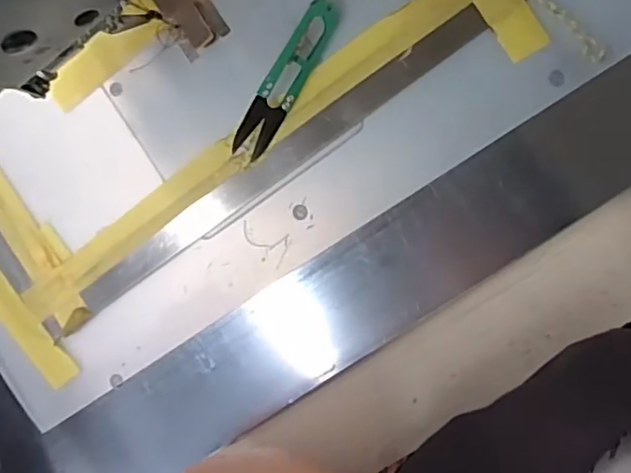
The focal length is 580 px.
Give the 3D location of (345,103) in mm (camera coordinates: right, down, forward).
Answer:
(20, -83, 360)

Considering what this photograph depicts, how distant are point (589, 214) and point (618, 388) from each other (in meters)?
0.11

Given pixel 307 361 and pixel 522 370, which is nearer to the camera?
pixel 522 370

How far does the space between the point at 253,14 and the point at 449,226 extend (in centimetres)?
18.1

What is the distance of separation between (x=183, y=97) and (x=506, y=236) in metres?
0.22

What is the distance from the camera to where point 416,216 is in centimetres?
35.4

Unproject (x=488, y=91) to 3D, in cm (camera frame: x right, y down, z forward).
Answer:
(10.4, -8.6, 33.4)

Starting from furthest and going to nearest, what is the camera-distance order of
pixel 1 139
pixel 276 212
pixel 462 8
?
1. pixel 1 139
2. pixel 276 212
3. pixel 462 8

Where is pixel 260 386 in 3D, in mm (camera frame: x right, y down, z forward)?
(-34, 99, 397)

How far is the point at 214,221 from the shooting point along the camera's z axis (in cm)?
39.3

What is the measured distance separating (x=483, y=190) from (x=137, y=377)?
0.873ft

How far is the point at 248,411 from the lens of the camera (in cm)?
40.2

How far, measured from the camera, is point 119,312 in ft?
1.38

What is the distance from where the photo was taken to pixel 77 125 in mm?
568

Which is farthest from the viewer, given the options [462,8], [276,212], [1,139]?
[1,139]

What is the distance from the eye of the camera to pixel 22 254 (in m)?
0.43

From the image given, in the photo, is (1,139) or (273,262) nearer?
(273,262)

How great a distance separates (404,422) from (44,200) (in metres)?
0.39

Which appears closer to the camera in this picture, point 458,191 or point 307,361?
point 458,191

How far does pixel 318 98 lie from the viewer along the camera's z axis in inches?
14.27

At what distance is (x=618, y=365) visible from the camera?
273 millimetres

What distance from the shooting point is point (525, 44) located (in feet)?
1.06
